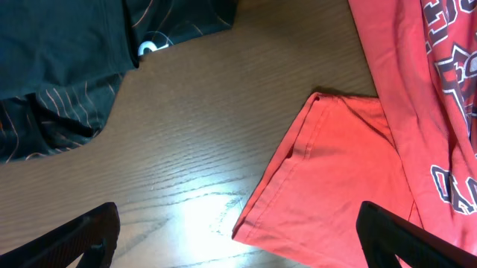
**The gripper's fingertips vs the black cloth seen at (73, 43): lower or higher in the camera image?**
Lower

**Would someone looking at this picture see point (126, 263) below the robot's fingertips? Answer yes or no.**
Yes

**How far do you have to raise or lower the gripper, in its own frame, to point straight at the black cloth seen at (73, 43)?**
Up 0.054 m

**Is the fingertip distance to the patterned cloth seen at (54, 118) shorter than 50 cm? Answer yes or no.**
Yes

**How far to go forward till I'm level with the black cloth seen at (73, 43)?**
About 0.170 m

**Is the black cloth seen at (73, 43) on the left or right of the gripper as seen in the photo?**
Left

